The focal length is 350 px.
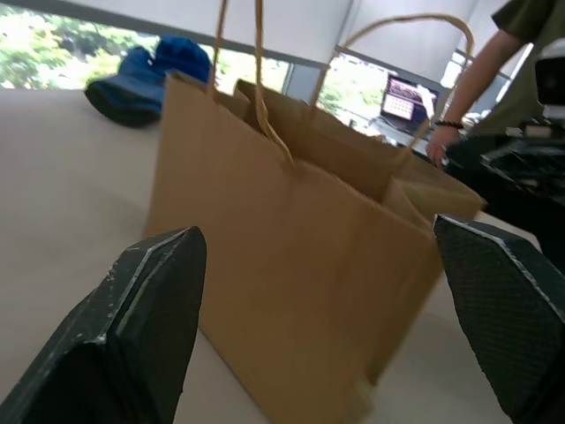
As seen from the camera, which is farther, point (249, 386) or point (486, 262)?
point (249, 386)

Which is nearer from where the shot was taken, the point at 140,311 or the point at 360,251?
the point at 140,311

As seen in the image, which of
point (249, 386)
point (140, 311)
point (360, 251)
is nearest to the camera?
point (140, 311)

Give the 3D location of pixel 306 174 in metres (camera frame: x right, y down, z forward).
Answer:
(0.011, -0.019, 0.169)

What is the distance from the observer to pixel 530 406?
6.3 centimetres

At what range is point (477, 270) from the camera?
0.078m

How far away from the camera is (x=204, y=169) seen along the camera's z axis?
21.6cm

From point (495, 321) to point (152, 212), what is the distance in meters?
0.246

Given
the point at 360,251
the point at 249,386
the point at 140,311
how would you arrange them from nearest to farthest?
1. the point at 140,311
2. the point at 360,251
3. the point at 249,386

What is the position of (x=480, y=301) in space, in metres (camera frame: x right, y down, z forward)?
(0.044, 0.020, 0.077)

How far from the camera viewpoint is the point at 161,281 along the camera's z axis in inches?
2.58

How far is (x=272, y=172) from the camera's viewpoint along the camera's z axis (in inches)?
7.15

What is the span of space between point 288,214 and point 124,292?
0.399ft

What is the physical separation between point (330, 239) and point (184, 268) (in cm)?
9.5

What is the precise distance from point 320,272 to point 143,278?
115 mm

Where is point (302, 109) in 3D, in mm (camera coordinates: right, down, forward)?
(15, -80, 267)

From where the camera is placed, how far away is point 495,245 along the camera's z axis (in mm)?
72

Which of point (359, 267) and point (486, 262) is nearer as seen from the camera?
point (486, 262)

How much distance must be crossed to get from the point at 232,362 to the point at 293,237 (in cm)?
9.6

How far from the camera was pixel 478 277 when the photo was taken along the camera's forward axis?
0.078 m

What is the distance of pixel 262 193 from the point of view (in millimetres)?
187

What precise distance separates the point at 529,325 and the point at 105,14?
0.921 meters

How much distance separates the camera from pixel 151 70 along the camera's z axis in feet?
2.052
